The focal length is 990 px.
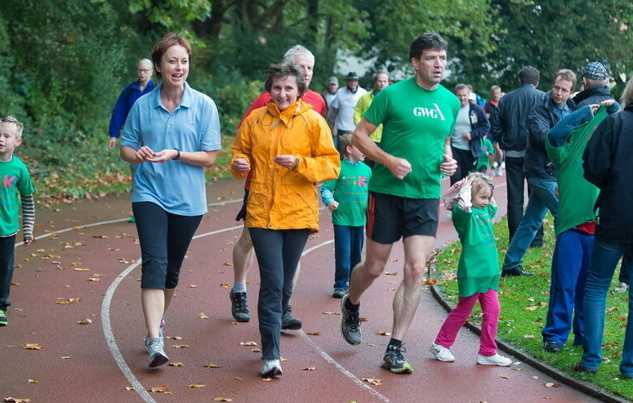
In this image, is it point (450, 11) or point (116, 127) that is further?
point (450, 11)

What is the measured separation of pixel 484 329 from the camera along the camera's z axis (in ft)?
25.8

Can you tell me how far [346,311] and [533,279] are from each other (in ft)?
11.8

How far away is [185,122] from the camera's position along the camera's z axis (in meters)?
7.30

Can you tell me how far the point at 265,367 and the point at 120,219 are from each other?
9.25 m

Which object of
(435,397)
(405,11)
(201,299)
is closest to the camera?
(435,397)

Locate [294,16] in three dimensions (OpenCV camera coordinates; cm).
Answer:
(-97, -814, 4346)

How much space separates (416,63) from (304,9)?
3874 centimetres

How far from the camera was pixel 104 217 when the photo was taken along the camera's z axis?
16206 millimetres

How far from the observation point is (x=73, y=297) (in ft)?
32.5

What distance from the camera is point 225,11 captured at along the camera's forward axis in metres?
31.0

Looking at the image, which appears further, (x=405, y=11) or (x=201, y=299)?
(x=405, y=11)

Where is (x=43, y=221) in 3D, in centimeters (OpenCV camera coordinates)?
(-424, 30, 1548)

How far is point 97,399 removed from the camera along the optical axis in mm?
6585

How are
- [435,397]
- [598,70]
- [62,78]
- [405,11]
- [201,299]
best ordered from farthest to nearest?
[405,11] > [62,78] > [201,299] > [598,70] > [435,397]

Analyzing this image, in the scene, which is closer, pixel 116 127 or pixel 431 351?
pixel 431 351

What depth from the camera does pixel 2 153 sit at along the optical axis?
28.2ft

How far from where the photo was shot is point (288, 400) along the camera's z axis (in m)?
6.69

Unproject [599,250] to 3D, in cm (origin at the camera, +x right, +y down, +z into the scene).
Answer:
(208, 36, 722)

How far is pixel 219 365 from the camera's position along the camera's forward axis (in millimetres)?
7477

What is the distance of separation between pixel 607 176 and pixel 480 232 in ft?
3.78

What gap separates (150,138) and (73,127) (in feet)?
56.9

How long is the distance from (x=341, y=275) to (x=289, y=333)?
5.55 feet
